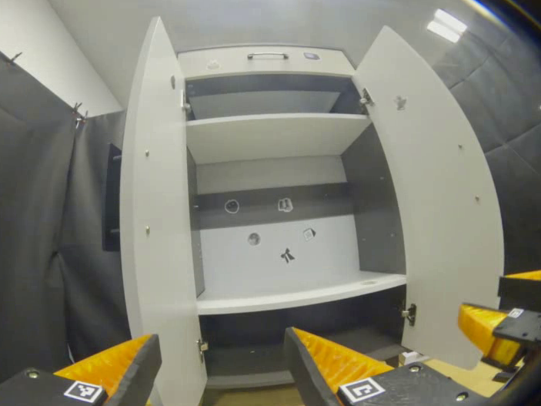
nearest to cam (the spot at [239, 377]|the spot at [258, 282]) = the spot at [239, 377]
nearest to cam (the spot at [151, 194]|the spot at [222, 180]) = the spot at [151, 194]
camera-to-spot at [96, 177] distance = 71.8 cm
the spot at [104, 266] z-depth = 62.8 cm
the spot at [51, 226] z-depth = 60.5 cm
real distance the spot at [239, 377] to the spot at [258, 282] = 32.7 cm
the spot at [96, 177] distance from the spot at [104, 266] = 36.9 cm
